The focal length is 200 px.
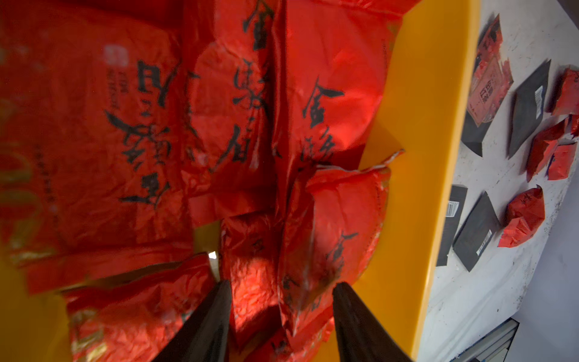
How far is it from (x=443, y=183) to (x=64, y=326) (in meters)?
0.16

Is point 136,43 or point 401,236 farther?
point 401,236

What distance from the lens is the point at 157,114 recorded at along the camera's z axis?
2.71 inches

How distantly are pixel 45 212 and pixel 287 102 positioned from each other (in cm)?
8.3

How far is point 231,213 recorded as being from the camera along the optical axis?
0.09 metres

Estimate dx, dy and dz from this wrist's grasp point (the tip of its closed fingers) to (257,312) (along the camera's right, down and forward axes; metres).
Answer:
(-0.014, 0.016, 0.013)

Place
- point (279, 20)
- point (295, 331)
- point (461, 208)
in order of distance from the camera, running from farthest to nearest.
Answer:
point (461, 208) → point (295, 331) → point (279, 20)

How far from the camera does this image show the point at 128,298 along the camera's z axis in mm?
79

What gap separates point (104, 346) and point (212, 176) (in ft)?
0.24

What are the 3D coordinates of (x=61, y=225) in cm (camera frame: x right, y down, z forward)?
(-7.3, 1.4, 6.6)

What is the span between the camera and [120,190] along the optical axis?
71 millimetres

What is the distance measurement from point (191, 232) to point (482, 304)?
0.50 m

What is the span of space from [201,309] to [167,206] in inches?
1.48

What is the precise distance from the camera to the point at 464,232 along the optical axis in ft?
0.81

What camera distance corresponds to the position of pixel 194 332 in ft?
0.20

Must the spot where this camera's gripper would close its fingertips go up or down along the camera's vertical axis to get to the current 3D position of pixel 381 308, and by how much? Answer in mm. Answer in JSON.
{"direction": "down", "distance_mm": 23}

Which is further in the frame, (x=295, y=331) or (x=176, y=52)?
(x=295, y=331)

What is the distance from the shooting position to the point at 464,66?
0.07 m

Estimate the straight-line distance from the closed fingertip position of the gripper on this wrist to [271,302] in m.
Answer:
0.02

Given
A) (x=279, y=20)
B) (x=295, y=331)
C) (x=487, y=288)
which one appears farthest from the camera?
(x=487, y=288)

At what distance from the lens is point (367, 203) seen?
8.8 cm

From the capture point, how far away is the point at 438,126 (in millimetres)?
82

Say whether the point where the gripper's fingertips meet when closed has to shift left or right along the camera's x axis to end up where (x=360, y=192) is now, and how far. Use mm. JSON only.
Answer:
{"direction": "right", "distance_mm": 31}

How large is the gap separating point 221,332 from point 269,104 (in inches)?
3.08

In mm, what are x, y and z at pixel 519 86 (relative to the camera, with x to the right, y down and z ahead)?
(263, -96, 227)

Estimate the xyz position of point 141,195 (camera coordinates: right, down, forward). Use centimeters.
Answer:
(-5.2, 0.6, 7.5)

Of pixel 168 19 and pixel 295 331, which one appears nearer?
pixel 168 19
